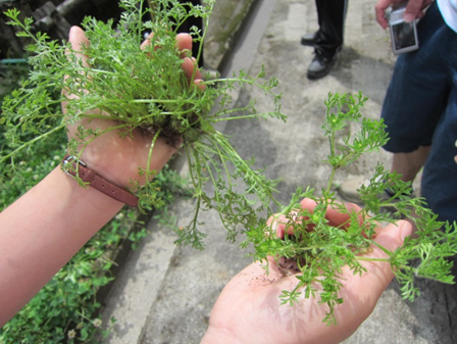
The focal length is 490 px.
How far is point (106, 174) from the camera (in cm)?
109.2
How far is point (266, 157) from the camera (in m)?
2.003
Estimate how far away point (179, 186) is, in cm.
183.7
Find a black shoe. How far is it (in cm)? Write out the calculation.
Location: (319, 66)
Edges: (308, 78), (334, 55)
Apparent size = √((334 − 308)² + (78 − 55)²) = 35 px
True size ≈ 16.0 cm
Depth = focal length × true size / apparent size = 490 × 16.0 / 35 = 224.0 cm
